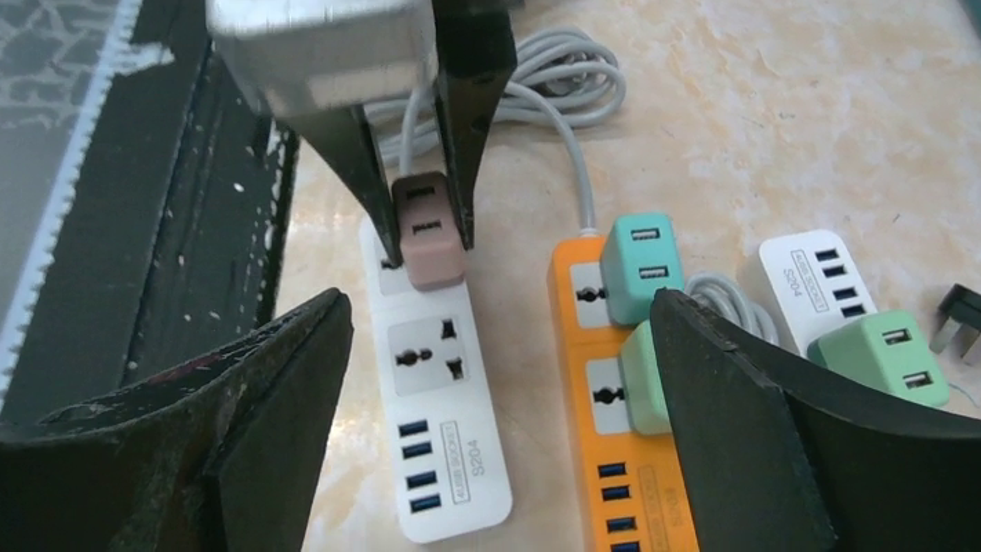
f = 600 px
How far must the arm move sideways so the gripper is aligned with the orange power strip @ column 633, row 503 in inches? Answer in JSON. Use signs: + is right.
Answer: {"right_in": 2.1}
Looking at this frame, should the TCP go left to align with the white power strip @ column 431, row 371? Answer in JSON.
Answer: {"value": true}
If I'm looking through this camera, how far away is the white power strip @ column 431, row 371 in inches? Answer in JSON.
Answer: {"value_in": 10.8}
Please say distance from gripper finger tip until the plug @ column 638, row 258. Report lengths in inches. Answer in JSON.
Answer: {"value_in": 4.6}
